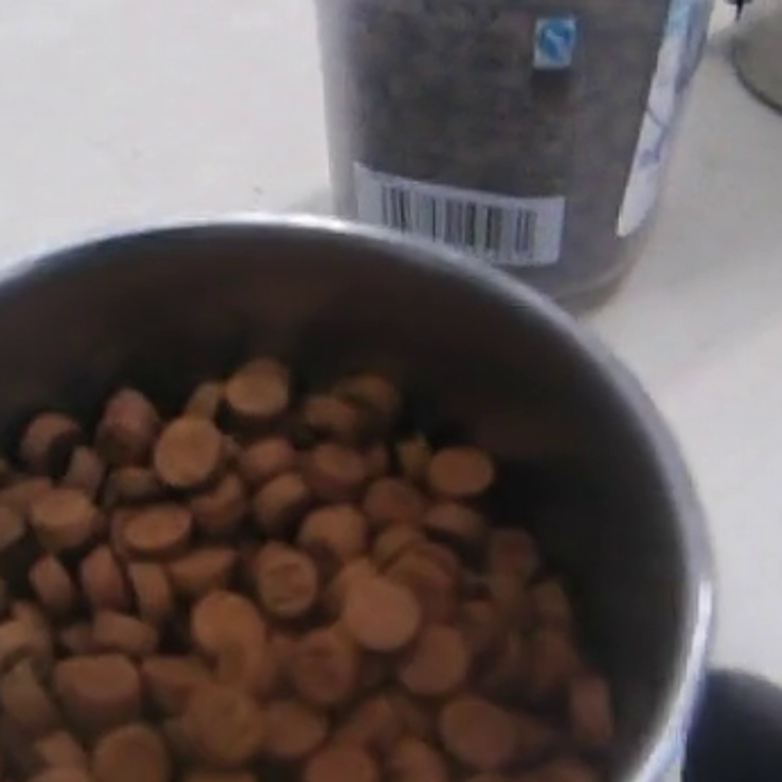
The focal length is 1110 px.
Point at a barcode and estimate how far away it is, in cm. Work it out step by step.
Location: (511, 232)
Edges: (357, 202), (561, 236)
Apparent size = √((561 - 357)² + (236 - 202)²) = 207 px
Physical size ≈ 3.8 cm
Depth = focal length × physical size / apparent size = 1110 × 3.8 / 207 = 20.4 cm
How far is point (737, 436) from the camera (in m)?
0.192
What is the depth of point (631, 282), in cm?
21.9
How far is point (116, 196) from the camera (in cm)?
25.2
